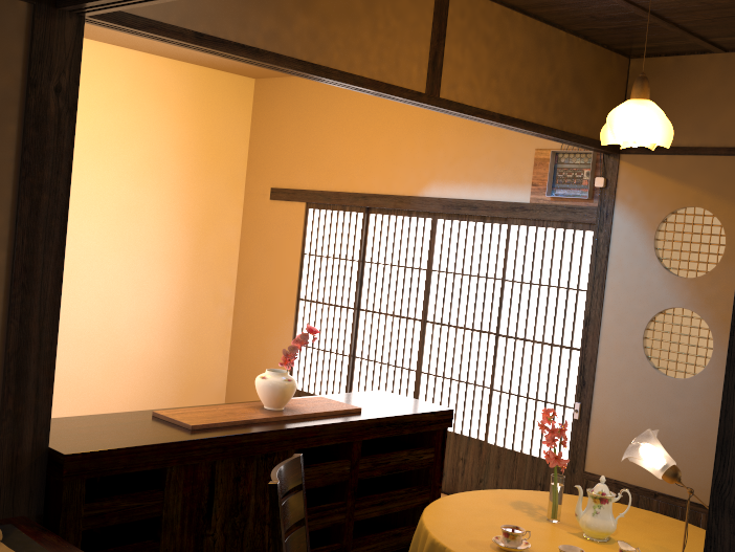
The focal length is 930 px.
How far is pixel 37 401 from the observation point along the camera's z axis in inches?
121

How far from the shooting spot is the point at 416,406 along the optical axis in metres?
4.64

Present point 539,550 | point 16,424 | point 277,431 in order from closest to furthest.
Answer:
point 16,424, point 539,550, point 277,431

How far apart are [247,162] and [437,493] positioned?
4.36 m

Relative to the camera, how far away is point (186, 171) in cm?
776

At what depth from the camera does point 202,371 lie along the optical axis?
8117 mm

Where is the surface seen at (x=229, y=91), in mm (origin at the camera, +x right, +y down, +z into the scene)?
(-1200, -1605, 8011)

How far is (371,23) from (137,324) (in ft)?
13.9

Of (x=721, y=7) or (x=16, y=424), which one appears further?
(x=721, y=7)

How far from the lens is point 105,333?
733 cm

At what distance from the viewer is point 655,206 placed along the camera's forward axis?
5.72 meters

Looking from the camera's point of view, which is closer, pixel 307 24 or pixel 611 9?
pixel 307 24

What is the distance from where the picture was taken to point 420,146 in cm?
694

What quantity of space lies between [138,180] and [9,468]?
183 inches

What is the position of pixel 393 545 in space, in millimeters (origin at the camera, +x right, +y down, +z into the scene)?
(120, 1289, 4473)

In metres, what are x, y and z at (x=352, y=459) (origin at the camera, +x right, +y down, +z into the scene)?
(-0.07, 0.82, 4.18)

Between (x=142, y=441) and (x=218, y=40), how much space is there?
1525 mm

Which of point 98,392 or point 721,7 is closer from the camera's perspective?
point 721,7

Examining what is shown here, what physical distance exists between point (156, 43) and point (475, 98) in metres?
3.14

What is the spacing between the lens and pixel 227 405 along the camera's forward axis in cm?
405

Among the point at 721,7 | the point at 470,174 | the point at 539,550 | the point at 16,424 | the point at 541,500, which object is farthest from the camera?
the point at 470,174

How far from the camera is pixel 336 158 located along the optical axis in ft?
24.6

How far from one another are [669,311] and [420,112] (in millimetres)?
2314
